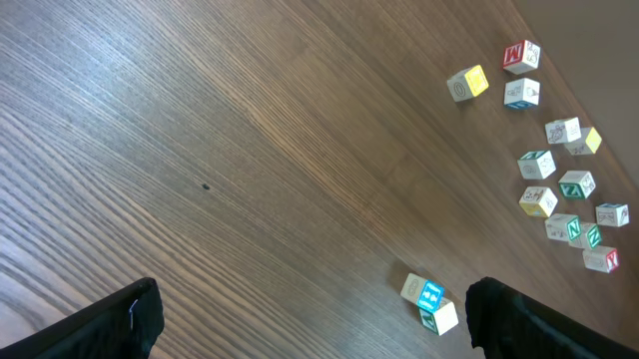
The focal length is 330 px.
The blue-faced cube @ column 522, row 89 closer than 8 inches to the fingertips?
no
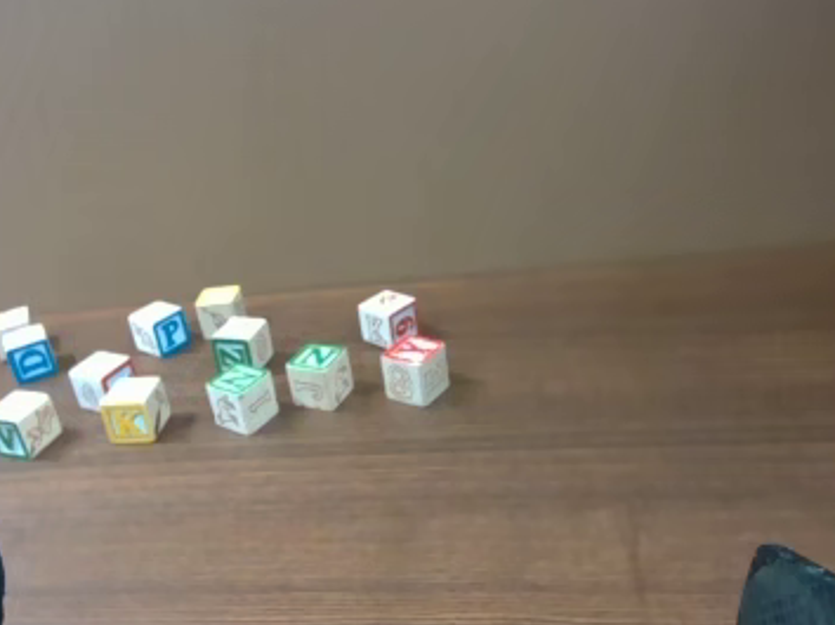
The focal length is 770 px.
The white cube @ column 241, row 392 closer than 30 inches to the fingertips?
yes
